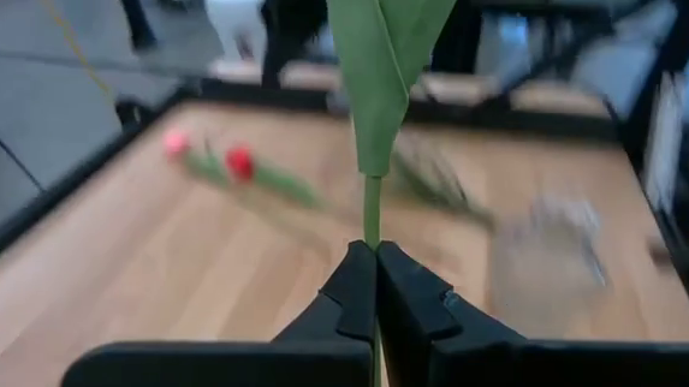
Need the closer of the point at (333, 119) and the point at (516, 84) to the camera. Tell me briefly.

The nearer one is the point at (516, 84).

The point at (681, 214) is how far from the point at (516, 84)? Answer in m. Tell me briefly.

Estimated: 0.253 m.

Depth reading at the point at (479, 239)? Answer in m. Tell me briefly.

Depth: 0.439 m.

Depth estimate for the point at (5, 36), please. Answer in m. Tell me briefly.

The point at (5, 36) sits about 3.434 m away.

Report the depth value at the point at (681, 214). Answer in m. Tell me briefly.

It's about 0.464 m away.

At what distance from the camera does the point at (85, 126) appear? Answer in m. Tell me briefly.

It's 2.490 m away.

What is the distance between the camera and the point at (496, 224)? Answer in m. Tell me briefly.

Roughly 0.456 m.

